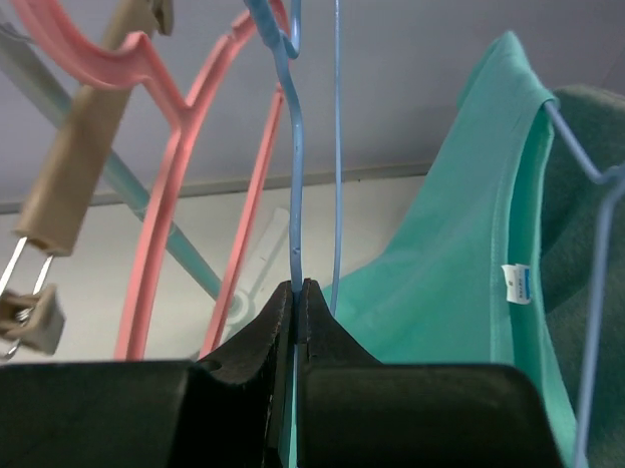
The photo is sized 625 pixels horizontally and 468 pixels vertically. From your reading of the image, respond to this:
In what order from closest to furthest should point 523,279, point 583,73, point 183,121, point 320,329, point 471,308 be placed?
point 320,329
point 183,121
point 523,279
point 471,308
point 583,73

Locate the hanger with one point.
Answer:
[296, 174]

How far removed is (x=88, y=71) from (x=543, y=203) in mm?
326

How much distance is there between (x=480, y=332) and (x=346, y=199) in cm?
42.8

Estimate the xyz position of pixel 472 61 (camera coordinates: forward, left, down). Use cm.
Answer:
(54.2, -22.0, -23.7)

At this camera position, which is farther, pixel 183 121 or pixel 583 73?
pixel 583 73

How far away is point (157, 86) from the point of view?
0.20 meters

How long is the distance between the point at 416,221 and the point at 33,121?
609 millimetres

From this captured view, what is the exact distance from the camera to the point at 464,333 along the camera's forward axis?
0.30 meters

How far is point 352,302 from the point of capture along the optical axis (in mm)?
516

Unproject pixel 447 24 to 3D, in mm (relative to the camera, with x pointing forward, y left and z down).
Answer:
(497, -171, -264)

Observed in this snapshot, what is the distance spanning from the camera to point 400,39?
0.51 metres

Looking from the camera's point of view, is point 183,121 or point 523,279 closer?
point 183,121

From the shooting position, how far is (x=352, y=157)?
27.86 inches

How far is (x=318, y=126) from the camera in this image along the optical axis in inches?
25.32

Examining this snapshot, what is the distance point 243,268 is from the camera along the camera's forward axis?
0.63 metres

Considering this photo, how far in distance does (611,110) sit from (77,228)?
1.103 feet

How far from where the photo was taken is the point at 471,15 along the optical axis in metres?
0.49
